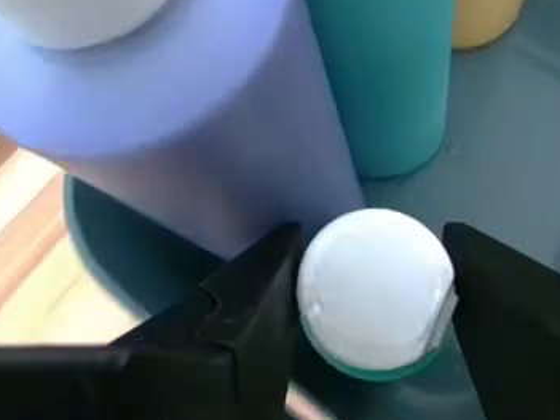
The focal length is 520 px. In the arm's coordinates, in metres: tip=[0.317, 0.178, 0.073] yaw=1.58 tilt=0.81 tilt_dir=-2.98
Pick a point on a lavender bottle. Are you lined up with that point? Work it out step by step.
Lavender bottle: pixel (157, 91)
Spot straight below the gripper: (375, 249)
Gap right in the image ≈ -0.022 m
Gap up in the image ≈ 0.004 m
Image right, in the arm's axes = (cos(yaw), sin(yaw)) = (cos(1.58), sin(1.58)) = (-0.009, 1.000)
Image up, in the arm's axes = (-sin(yaw), cos(yaw)) = (-1.000, -0.009)
Move = gap right × image right + gap up × image up = -0.022 × (-0.009, 1.000) + 0.004 × (-1.000, -0.009) = (-0.004, -0.022) m
Target = tip + move = (0.317, 0.178) + (-0.004, -0.022) = (0.313, 0.156) m
Length of the move = √((-0.004)² + (-0.022)²) = 0.022 m
Lined up (within 0.02 m)? 0.022 ≥ 0.02, so no
